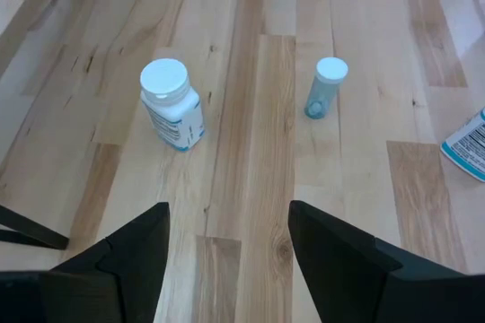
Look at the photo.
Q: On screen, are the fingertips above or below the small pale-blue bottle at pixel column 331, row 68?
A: Below.
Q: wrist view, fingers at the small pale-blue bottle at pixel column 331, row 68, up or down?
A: Up.
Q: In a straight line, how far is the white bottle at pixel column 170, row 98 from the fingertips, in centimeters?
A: Roughly 14.7 centimetres.
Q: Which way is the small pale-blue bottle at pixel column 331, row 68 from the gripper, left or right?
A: Right.
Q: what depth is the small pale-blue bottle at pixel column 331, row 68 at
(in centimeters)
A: Roughly 25.2 centimetres.
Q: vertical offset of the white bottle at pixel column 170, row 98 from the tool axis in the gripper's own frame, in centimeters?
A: Up: 2.6 centimetres.
